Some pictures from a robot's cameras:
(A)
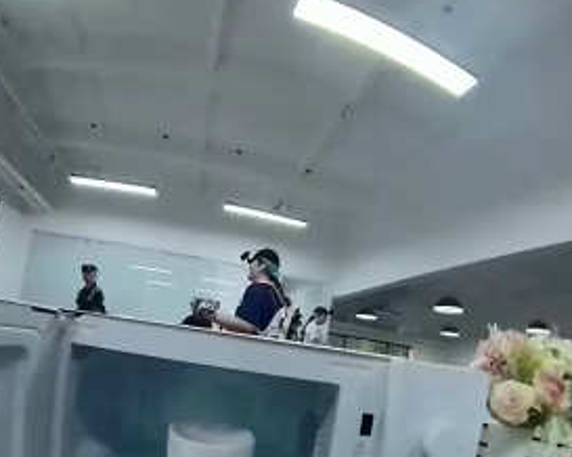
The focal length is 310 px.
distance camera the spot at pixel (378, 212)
Depth: 5.42 metres.

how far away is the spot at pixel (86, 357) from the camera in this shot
Close to 0.30 metres.

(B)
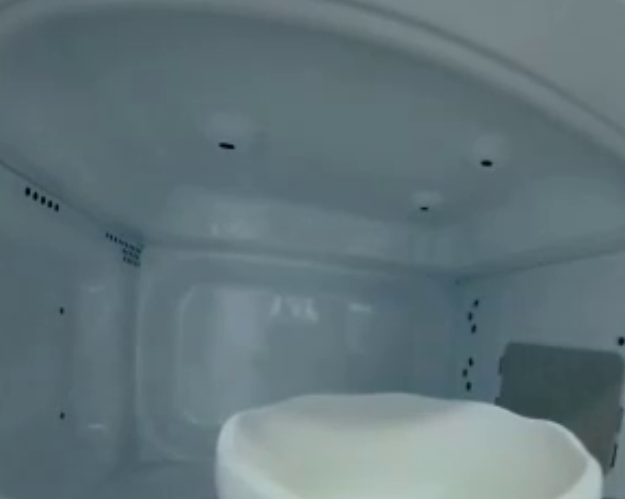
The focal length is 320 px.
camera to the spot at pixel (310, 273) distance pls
I'd say 0.30 metres.

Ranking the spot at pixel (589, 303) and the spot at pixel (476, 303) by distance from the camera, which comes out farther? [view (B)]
Looks like the spot at pixel (476, 303).

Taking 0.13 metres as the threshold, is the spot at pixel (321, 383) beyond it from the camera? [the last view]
yes

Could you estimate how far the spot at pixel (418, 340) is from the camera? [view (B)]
Somewhere near 0.29 metres.

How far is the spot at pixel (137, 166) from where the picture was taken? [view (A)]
It's 5.26 metres away.

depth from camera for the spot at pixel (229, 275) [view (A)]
Approximately 5.46 metres.

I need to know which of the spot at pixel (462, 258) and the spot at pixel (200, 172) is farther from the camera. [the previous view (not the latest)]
The spot at pixel (200, 172) is deeper.

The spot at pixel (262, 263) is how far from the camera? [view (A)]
I'd estimate 2.24 metres.

